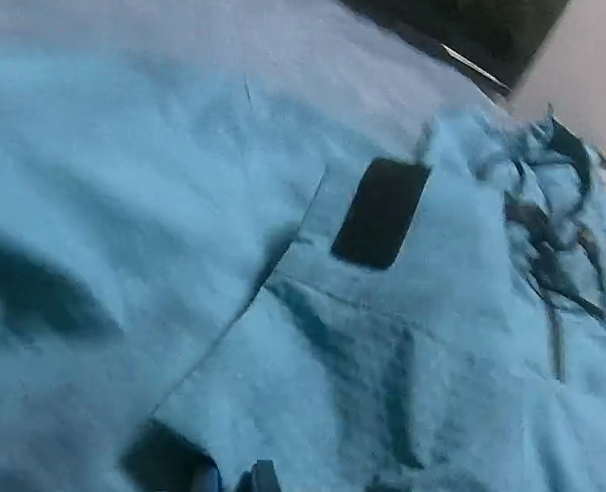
The point at x=233, y=185 has a depth from the camera of 0.290 m.
In terms of distance to the camera, between the point at x=601, y=119 and the point at x=298, y=139 the larger belongs to the point at x=601, y=119.
The camera is separated from the point at x=577, y=103 by 1.598 m.
